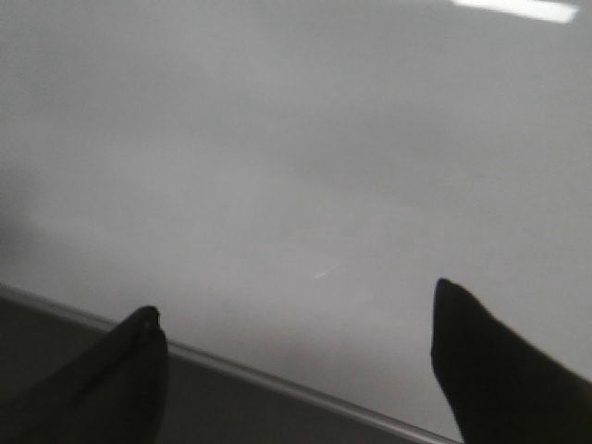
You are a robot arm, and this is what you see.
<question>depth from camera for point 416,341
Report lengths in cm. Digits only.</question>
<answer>39</answer>
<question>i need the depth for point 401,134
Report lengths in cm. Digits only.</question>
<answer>32</answer>
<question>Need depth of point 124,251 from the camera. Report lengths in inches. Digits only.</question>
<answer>17</answer>
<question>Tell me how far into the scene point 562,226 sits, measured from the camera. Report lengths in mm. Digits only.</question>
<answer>316</answer>
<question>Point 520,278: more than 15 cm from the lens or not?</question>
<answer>yes</answer>
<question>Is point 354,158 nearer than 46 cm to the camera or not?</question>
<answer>yes</answer>
